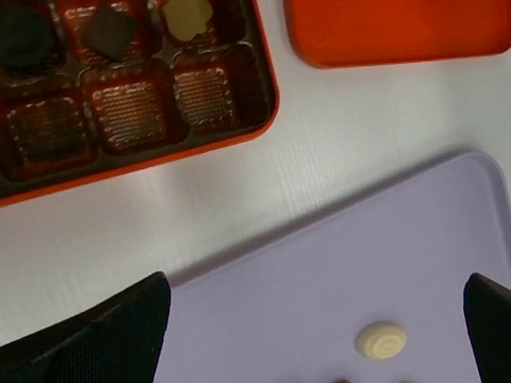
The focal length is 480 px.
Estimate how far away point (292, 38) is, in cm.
30.2
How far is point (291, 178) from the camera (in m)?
0.32
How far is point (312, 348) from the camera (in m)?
0.34
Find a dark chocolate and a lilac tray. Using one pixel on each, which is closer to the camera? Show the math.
Dark chocolate: at (108, 33), depth ≈ 24.2 cm
Lilac tray: at (267, 324), depth ≈ 32.3 cm
Depths: 24.2 < 32.3
Closer to the camera: dark chocolate
